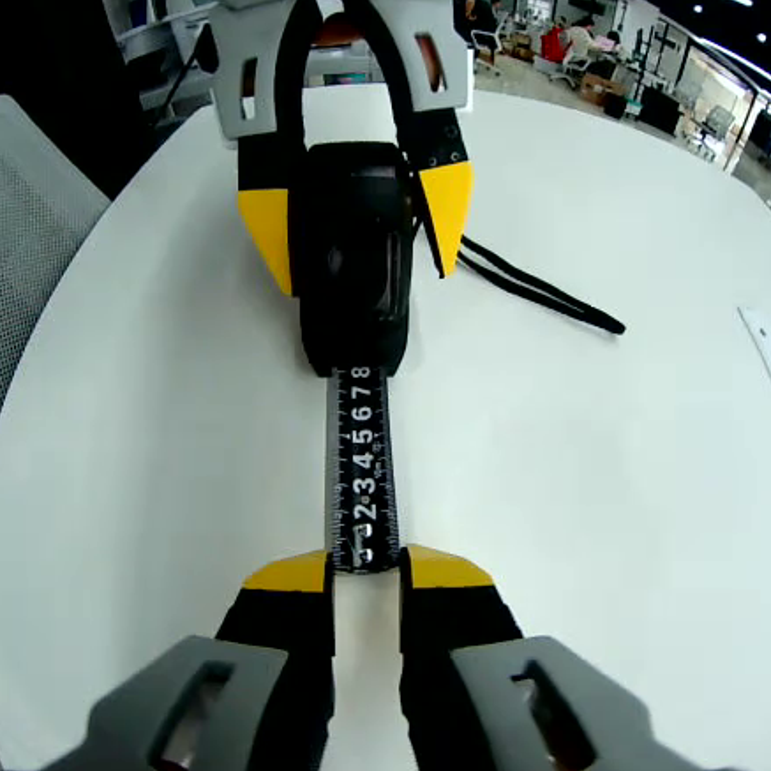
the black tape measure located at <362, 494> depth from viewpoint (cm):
12.4
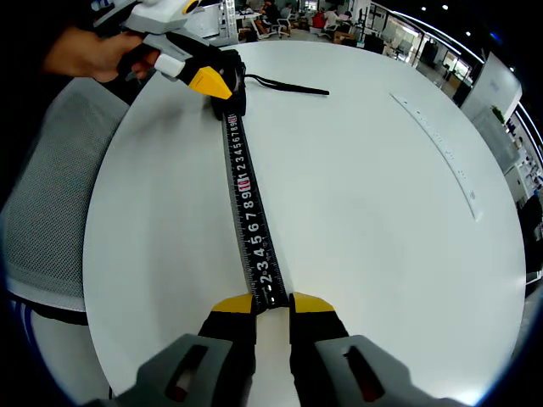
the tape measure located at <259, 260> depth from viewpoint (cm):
11.7
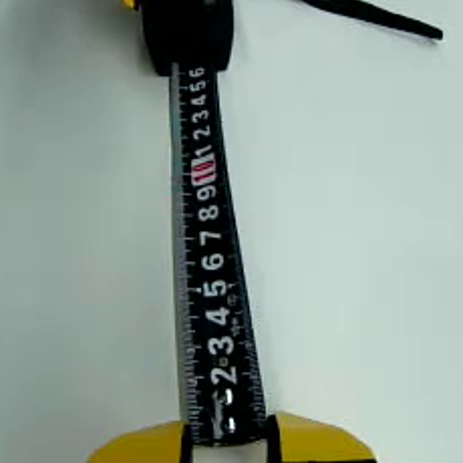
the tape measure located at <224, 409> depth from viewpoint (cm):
11.6
